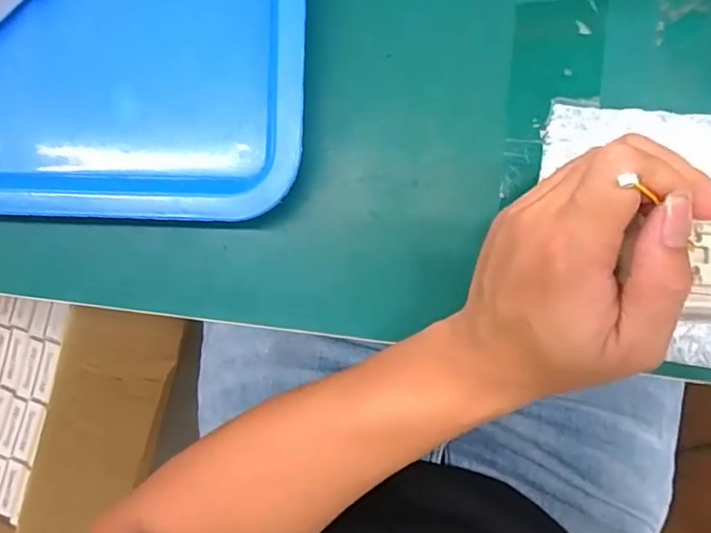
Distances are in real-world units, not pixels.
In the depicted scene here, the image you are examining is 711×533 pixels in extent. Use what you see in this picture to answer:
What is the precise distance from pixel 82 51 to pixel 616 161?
0.34m

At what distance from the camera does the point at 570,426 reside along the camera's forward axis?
1.494 ft

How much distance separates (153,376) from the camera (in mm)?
776

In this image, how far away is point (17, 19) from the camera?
0.32m

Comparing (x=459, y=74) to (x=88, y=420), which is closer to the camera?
(x=459, y=74)

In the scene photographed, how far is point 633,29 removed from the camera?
29.6 centimetres

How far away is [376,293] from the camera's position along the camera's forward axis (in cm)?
31.8

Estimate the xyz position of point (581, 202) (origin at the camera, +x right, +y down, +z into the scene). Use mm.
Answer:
(84, -24, 217)

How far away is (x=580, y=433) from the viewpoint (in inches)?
17.90

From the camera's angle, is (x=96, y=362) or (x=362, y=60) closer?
(x=362, y=60)

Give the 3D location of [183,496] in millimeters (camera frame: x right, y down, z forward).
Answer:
(-93, 124, 296)

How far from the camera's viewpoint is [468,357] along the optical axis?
0.27 metres

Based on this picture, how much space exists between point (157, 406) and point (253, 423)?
1.830ft

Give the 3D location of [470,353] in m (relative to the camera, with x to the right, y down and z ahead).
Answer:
(0.053, 0.041, 0.269)

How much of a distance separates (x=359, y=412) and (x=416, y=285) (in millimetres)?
76

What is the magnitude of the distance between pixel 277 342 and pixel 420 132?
22.9cm

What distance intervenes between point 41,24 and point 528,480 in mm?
476

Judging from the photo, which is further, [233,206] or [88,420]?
[88,420]

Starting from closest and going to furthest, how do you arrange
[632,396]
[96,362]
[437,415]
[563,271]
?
[563,271]
[437,415]
[632,396]
[96,362]

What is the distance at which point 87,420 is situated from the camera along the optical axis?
71.2cm

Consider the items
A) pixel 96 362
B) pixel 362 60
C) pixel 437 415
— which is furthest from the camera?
pixel 96 362

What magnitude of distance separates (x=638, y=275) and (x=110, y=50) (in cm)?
35.8

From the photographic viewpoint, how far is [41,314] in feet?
2.89
